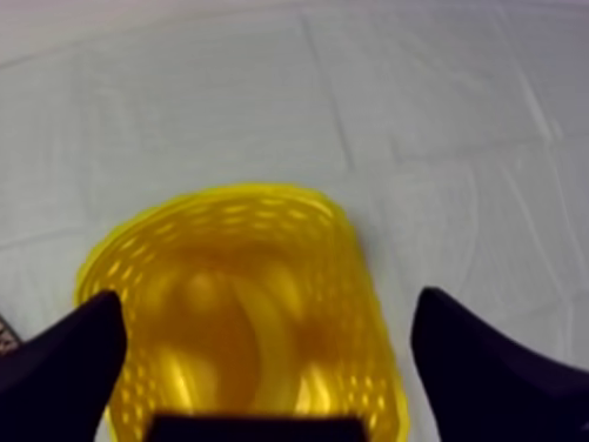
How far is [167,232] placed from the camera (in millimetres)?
289

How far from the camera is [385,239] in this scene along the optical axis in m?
0.394

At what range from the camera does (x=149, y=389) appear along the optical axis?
305mm

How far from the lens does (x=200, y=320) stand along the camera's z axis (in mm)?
335

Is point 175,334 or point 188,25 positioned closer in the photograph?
point 175,334

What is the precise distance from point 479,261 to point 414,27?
0.847ft

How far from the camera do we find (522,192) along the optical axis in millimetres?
422

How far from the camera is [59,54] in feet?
1.323

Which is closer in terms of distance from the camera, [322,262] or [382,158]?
[322,262]

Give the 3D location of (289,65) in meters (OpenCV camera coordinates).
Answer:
(-0.004, -0.151, 0.425)

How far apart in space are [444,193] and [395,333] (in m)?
0.138

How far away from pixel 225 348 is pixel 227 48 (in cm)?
28.0

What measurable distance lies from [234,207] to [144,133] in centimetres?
15.4

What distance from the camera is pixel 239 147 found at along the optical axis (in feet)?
1.307

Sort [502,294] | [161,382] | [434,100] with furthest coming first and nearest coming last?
[434,100]
[502,294]
[161,382]

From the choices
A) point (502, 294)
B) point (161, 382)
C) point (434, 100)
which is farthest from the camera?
point (434, 100)

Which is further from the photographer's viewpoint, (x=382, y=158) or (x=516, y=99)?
(x=516, y=99)

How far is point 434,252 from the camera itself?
0.396 m

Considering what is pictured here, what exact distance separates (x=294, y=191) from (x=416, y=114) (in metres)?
0.203

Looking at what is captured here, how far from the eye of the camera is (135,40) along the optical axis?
0.415 m

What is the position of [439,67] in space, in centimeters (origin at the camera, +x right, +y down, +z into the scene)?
(15.3, -16.2, 44.6)

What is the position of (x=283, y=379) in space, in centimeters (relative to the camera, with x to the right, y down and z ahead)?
(-0.8, 12.3, 34.1)

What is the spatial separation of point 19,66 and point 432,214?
441 mm
